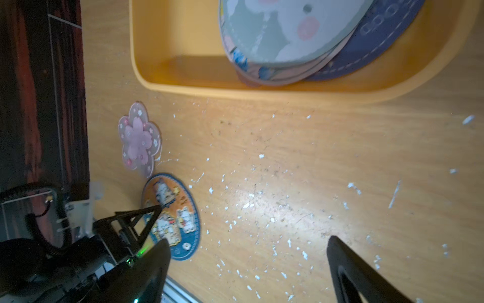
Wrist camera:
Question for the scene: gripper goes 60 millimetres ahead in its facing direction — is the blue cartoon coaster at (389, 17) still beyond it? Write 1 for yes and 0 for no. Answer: 1
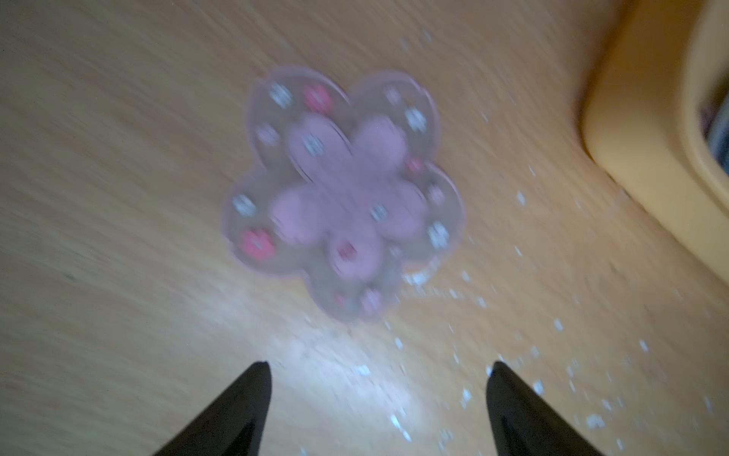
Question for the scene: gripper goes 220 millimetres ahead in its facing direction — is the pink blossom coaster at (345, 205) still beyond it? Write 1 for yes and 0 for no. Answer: 0
